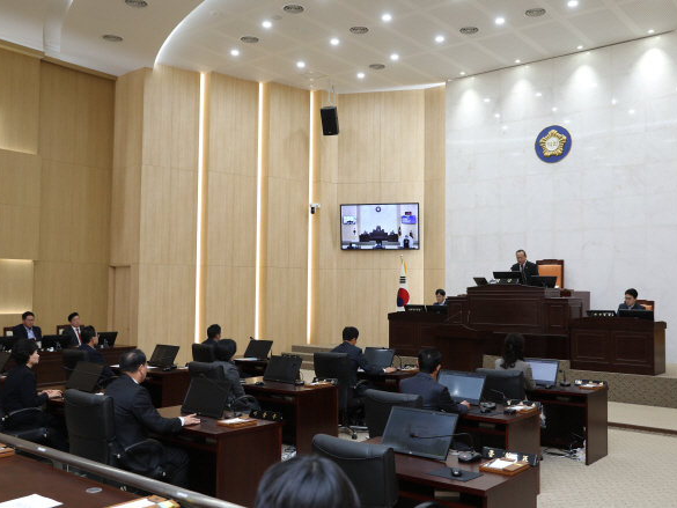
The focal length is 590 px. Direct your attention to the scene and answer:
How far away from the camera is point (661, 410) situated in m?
7.80

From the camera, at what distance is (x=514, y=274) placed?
30.5 ft

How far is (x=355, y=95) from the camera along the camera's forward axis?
13956 millimetres

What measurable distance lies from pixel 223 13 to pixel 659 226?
8.41 metres

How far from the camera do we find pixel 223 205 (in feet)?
41.4

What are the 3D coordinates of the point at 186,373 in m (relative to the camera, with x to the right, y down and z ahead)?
(-1.79, 1.41, 7.05)

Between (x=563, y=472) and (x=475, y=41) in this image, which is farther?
(x=475, y=41)

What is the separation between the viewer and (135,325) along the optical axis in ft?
37.0

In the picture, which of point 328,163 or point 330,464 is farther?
point 328,163

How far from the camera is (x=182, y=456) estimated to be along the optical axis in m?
4.08

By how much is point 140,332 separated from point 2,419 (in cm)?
665

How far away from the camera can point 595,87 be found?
442 inches

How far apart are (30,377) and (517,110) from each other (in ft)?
34.0

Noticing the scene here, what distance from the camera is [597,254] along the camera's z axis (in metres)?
11.1

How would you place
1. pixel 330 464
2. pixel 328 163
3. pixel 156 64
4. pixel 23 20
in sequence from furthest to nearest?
1. pixel 328 163
2. pixel 156 64
3. pixel 23 20
4. pixel 330 464

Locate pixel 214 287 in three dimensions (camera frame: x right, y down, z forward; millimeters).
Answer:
(-2575, 698, 12388)

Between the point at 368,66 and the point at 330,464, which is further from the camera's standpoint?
the point at 368,66

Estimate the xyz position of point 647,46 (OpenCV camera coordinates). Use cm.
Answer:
(559, -374, 1064)

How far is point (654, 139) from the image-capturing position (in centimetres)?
1055

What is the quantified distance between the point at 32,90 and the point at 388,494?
35.3 feet

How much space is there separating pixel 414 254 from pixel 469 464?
10335mm

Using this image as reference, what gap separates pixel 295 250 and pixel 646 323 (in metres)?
7.57

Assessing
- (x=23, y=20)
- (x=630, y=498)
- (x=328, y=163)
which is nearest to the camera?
(x=630, y=498)
